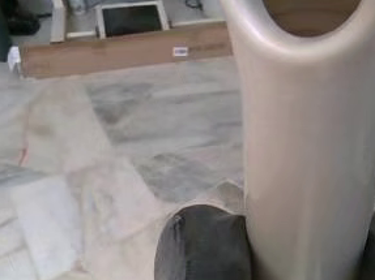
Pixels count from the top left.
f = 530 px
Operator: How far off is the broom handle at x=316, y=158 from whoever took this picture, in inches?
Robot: 2.8 in
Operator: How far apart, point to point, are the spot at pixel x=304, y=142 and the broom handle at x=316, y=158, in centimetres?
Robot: 0.3 cm
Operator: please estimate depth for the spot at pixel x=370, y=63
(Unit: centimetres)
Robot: 7.0 cm
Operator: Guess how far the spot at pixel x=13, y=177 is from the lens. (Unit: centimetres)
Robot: 143.0 cm
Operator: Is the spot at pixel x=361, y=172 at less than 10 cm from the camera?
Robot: Yes
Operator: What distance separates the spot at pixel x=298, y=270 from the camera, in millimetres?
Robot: 83 mm
